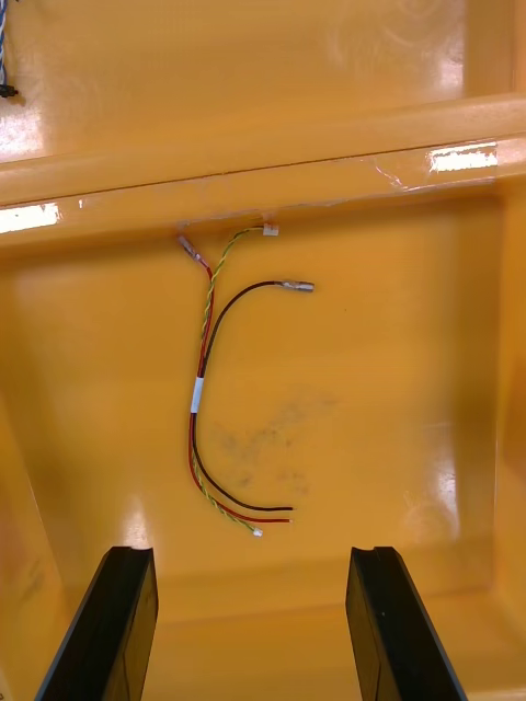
Query: Tell me how far into the scene the spot at pixel (221, 492) sits, measured from the camera. [cm]
Result: 28.0 centimetres
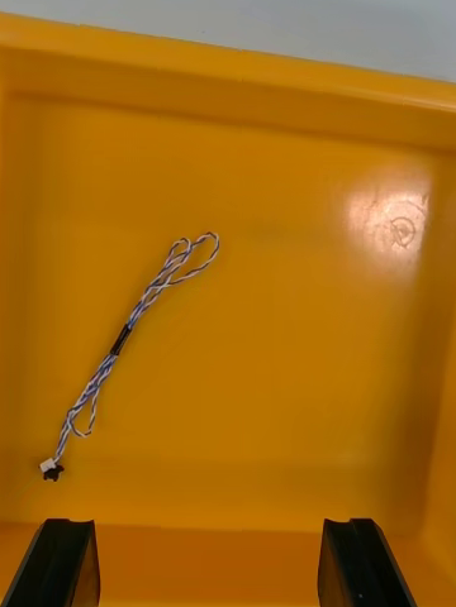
Query: Tell me how far into the scene the spot at pixel (440, 527) sits, measured from the camera. [cm]
Result: 34.4 centimetres
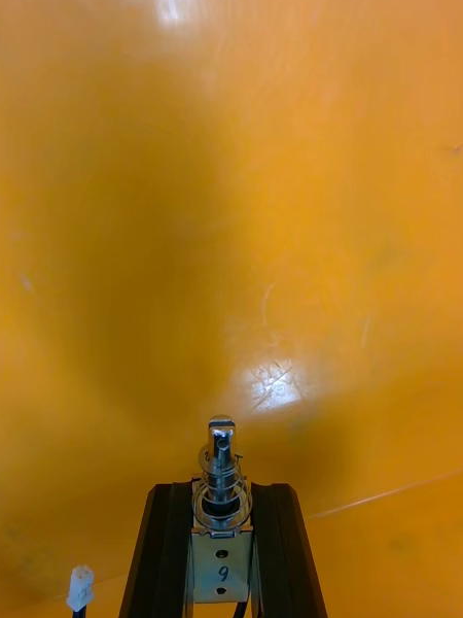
Query: Tell me how far into the scene the spot at pixel (33, 562) sits, measured from the camera. [cm]
Result: 14.5 centimetres
